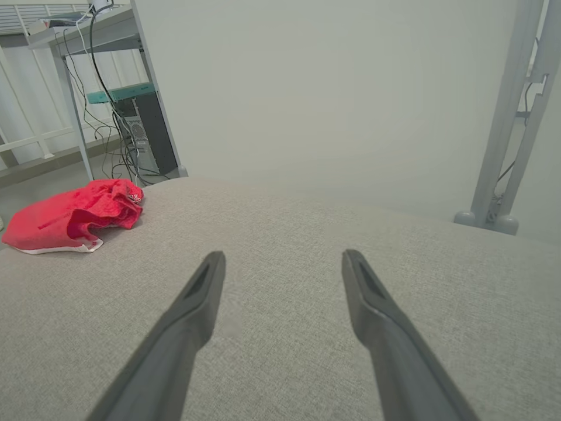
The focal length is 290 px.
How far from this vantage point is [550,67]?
44.5cm

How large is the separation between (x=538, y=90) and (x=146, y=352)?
64.3 centimetres

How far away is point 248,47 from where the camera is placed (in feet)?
2.380

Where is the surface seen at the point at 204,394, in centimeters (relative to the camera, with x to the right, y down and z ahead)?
(-4.9, 11.9, 17.5)

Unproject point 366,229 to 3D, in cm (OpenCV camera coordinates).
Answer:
(9.8, 2.2, 33.0)

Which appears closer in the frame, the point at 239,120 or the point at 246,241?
the point at 246,241

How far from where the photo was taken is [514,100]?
0.487m

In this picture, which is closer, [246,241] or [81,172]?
[246,241]

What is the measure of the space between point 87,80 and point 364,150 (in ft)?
7.195

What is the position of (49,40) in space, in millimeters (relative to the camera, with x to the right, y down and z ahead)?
(-947, -701, 1187)

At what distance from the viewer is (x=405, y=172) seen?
2.081 ft

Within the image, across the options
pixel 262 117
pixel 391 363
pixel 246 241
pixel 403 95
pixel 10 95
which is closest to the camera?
pixel 391 363

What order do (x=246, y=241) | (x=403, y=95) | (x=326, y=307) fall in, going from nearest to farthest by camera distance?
(x=326, y=307) → (x=246, y=241) → (x=403, y=95)

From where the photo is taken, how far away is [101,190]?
43.7cm

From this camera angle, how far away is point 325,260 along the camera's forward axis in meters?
0.278

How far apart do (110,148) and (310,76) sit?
1835 millimetres

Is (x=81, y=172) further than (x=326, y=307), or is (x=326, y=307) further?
(x=81, y=172)

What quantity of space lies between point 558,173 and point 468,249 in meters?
0.375

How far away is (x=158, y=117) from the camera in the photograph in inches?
66.67

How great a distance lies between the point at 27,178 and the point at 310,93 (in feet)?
7.027

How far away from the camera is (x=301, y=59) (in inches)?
26.11

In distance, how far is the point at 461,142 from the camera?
552 millimetres

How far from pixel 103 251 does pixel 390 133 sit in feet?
1.854
